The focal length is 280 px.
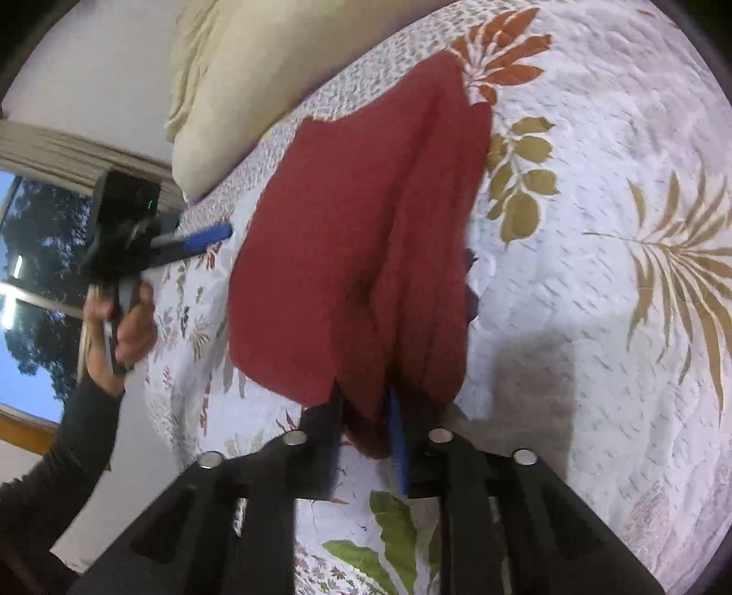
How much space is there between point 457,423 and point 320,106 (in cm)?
48.5

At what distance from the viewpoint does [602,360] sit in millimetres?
71

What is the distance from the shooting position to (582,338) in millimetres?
79

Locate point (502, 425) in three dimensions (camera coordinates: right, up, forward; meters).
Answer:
(0.053, -0.045, 0.093)

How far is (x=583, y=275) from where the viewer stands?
83mm

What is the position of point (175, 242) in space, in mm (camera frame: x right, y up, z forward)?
(-204, 74, 243)

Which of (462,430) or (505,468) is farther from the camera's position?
(462,430)

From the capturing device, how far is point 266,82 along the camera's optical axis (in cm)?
39.1

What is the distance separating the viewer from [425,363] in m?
0.124

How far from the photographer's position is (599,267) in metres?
0.078

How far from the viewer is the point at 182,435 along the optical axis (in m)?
0.415

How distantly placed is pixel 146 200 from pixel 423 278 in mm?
250

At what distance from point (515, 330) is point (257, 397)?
221mm

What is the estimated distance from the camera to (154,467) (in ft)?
2.055

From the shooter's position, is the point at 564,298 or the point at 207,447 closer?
the point at 564,298

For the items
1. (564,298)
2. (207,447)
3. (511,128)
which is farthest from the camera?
(207,447)

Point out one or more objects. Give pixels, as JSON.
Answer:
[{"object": "dark sleeve", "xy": [68, 449]}, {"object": "garment", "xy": [366, 239]}]

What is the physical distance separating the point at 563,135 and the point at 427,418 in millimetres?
149
